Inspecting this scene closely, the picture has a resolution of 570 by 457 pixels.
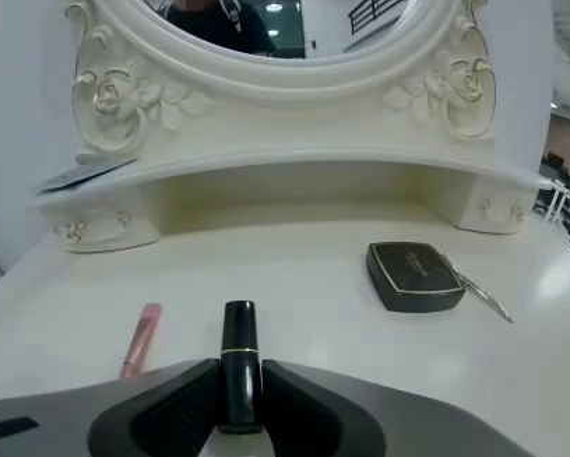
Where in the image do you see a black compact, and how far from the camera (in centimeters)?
(415, 276), 15.0 centimeters

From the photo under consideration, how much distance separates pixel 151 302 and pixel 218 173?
0.21 meters

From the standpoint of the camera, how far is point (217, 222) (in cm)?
26.5

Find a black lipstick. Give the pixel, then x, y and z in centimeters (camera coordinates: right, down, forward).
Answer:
[238, 348], at (-2.4, 6.6, 10.3)

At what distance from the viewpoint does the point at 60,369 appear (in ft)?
0.26

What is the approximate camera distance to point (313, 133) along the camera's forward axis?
11.27 inches

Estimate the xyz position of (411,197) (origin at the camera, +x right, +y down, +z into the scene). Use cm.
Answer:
(20.8, -5.3, 33.5)

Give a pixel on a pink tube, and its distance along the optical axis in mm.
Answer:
[139, 337], 112 mm

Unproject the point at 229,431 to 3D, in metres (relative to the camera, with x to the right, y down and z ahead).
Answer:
(-0.025, 0.107, 0.079)

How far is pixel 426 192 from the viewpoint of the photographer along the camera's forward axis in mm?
313

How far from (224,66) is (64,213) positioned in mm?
261

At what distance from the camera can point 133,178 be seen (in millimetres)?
167

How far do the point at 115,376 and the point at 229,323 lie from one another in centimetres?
8.6

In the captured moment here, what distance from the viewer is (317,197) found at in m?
0.33

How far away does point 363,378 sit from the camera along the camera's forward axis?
10.3 cm

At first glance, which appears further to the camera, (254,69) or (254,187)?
(254,187)

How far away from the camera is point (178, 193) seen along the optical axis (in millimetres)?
285

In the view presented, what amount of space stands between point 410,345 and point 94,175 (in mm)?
323

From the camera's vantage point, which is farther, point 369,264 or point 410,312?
point 369,264
